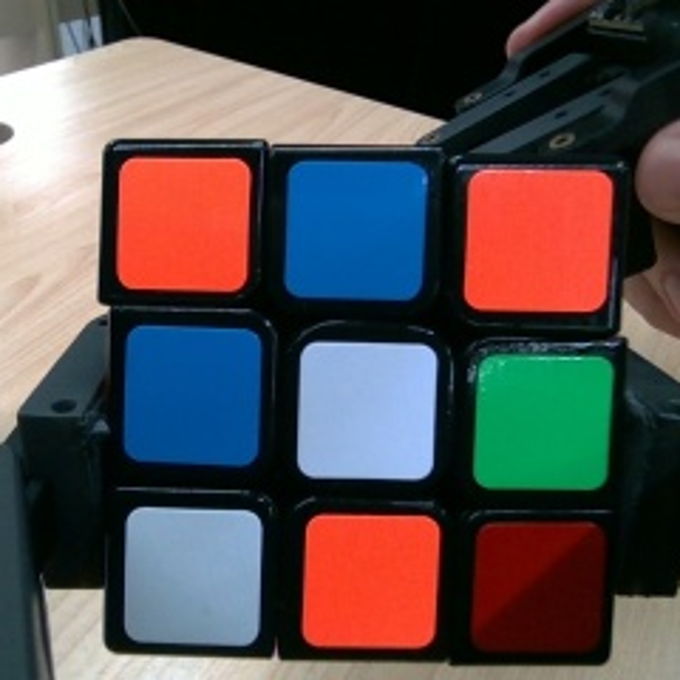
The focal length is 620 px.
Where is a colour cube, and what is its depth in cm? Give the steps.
Location: (358, 293)
Opposite edges: (108, 393), (617, 408)
Size in pixels = √((617 - 108)² + (408 - 393)²) = 509 px
Physical size ≈ 6.0 cm
Distance = focal length · physical size / size in pixels = 620 · 6.0 / 509 = 7.3 cm
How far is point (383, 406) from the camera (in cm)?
7.1
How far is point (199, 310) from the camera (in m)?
0.073
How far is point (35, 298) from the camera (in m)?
0.286
